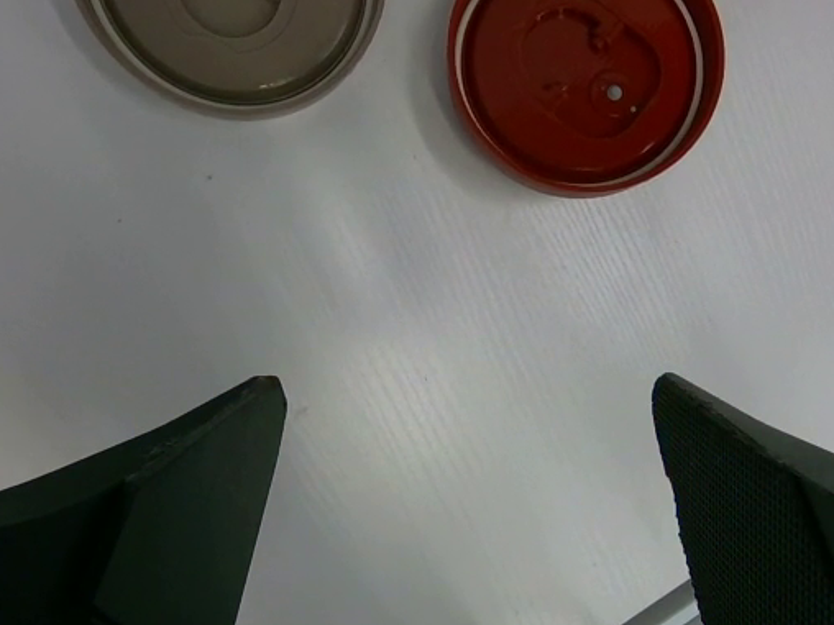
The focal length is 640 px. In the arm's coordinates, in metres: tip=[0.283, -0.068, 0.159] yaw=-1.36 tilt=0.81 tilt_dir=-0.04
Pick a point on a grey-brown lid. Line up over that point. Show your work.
Grey-brown lid: pixel (243, 12)
Spot straight below the gripper: (386, 322)
Error right in the picture ≈ -0.057 m
Error up in the picture ≈ 0.127 m
Picture right, in the arm's axes = (cos(yaw), sin(yaw)) = (cos(-1.36), sin(-1.36)) = (0.209, -0.978)
Picture up, in the arm's axes = (-sin(yaw), cos(yaw)) = (0.978, 0.209)
Move = error right × picture right + error up × picture up = -0.057 × (0.209, -0.978) + 0.127 × (0.978, 0.209) = (0.112, 0.082) m
Goal = tip + move = (0.283, -0.068) + (0.112, 0.082) = (0.395, 0.014) m
Length of the move = √(0.112² + 0.082²) = 0.139 m
Lined up before moving (within 0.02 m)? 0.139 ≥ 0.02, so no
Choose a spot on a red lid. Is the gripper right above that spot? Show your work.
Red lid: pixel (586, 36)
Spot straight below the gripper: (386, 322)
Error right in the picture ≈ 0.086 m
Error up in the picture ≈ 0.125 m
Picture right, in the arm's axes = (cos(yaw), sin(yaw)) = (cos(-1.36), sin(-1.36)) = (0.209, -0.978)
Picture up, in the arm's axes = (-sin(yaw), cos(yaw)) = (0.978, 0.209)
Move = error right × picture right + error up × picture up = 0.086 × (0.209, -0.978) + 0.125 × (0.978, 0.209) = (0.140, -0.058) m
Goal = tip + move = (0.283, -0.068) + (0.140, -0.058) = (0.423, -0.126) m
Length of the move = √(0.140² + (-0.058)²) = 0.152 m
Lined up (within 0.02 m)? 0.152 ≥ 0.02, so no
